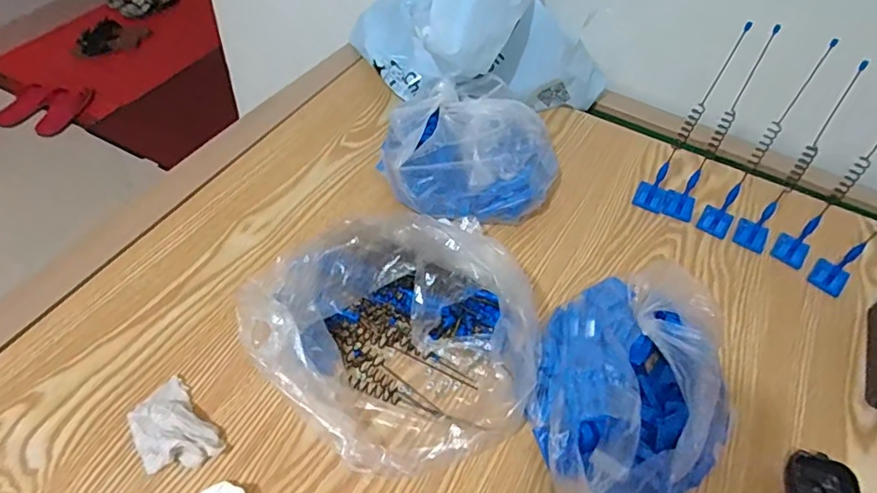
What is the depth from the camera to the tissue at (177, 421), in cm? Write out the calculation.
Edge pixels: (145, 399), (195, 468)
True span across the line of sight ≈ 6.9 cm
Span in the image = √((195 - 145)² + (468 - 399)²) = 85 px
Focal length ≈ 550 px
Depth = focal length × true span / span in the image = 550 × 6.9 / 85 = 44.6 cm
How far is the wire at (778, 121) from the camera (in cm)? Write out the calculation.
Edge pixels: (833, 39), (737, 184)
True span across the line of sight ≈ 18.4 cm
Span in the image = √((833 - 737)² + (184 - 39)²) = 174 px
Depth = focal length × true span / span in the image = 550 × 18.4 / 174 = 58.2 cm
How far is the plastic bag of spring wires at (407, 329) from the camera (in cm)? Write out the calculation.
Edge pixels: (239, 336), (540, 336)
True span across the line of sight ≈ 26.2 cm
Span in the image = 540 - 239 = 301 px
Depth = focal length × true span / span in the image = 550 × 26.2 / 301 = 47.9 cm
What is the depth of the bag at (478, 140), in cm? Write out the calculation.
Edge pixels: (378, 164), (557, 164)
True span across the line of sight ≈ 20.2 cm
Span in the image = 557 - 378 = 179 px
Depth = focal length × true span / span in the image = 550 × 20.2 / 179 = 62.1 cm
